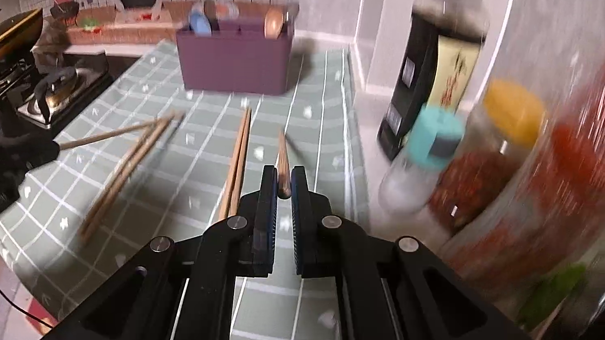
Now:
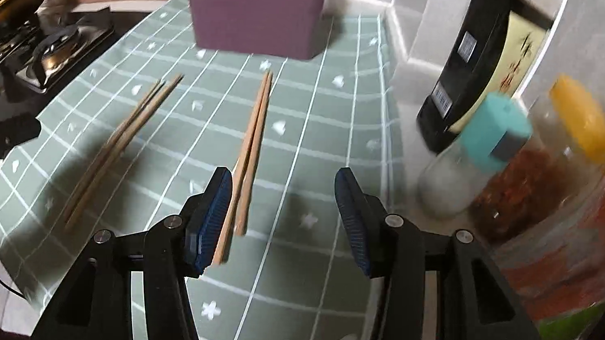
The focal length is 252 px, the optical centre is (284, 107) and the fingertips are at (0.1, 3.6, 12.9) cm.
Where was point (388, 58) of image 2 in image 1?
[349, 87]
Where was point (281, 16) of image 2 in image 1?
[257, 60]
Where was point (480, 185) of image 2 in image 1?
[430, 183]
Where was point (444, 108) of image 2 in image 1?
[396, 124]
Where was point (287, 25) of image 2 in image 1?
[262, 67]
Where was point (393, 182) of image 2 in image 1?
[355, 190]
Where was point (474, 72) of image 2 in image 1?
[416, 91]
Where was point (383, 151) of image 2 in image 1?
[346, 166]
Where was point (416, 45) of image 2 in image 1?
[371, 73]
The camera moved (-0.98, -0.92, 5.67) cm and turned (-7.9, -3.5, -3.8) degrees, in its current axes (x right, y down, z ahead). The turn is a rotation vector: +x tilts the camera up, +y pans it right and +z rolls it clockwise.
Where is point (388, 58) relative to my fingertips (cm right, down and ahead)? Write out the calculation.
Same point in image 1: (349, 87)
Lens distortion: too large to triangulate
Depth by eye ≈ 31.4 cm
Right of the camera ≈ 14.0 cm
Down from the camera ≈ -6.6 cm
From the fingertips = (right, down, depth) - fingertips = (14.0, -6.6, 31.4) - (0.1, 3.6, 12.9) = (13.9, -10.2, 18.5) cm
Would closing now pinch that exact spot? no
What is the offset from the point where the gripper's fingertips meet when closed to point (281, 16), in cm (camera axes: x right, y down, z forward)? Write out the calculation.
Same point in image 1: (257, 60)
Lens distortion: small
Corrected for the turn = (257, 60) rotated by (7.9, 3.5, 3.8) degrees = (276, 22)
Parallax in y = 22 - 16 = 6 px, too small to triangulate
Depth by eye ≈ 30.5 cm
Right of the camera ≈ -0.3 cm
Down from the camera ≈ -11.6 cm
From the fingertips = (right, down, depth) - fingertips = (-0.3, -11.6, 30.5) - (0.1, 3.6, 12.9) = (-0.4, -15.2, 17.6) cm
Would closing now pinch that exact spot? no
